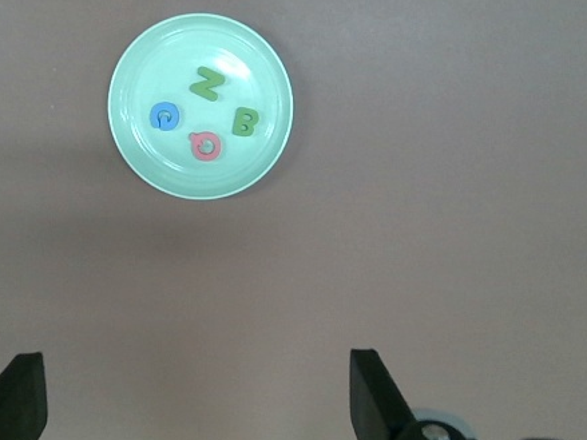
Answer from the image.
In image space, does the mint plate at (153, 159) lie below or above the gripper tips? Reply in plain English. The mint plate at (153, 159) appears above the gripper tips in the picture.
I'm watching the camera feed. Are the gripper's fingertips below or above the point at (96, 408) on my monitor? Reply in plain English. The gripper's fingertips appear above the point at (96, 408) in the image.
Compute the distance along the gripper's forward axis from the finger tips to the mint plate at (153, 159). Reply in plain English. Along where the gripper points, the separation between its tips and the mint plate at (153, 159) is 0.424 meters.
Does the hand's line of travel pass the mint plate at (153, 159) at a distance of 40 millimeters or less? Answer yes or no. No.
